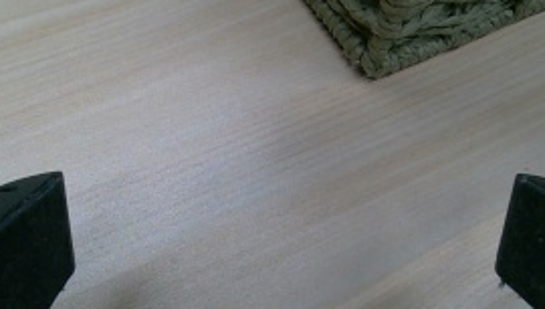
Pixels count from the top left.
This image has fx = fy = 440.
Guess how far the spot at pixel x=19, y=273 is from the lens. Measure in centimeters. 6.8
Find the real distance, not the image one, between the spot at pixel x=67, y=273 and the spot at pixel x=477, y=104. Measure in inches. 5.1
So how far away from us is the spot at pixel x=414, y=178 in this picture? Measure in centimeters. 13.0
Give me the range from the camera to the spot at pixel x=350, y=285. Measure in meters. 0.113
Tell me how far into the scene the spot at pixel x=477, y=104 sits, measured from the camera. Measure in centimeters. 14.5
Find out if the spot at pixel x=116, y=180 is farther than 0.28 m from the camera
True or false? false
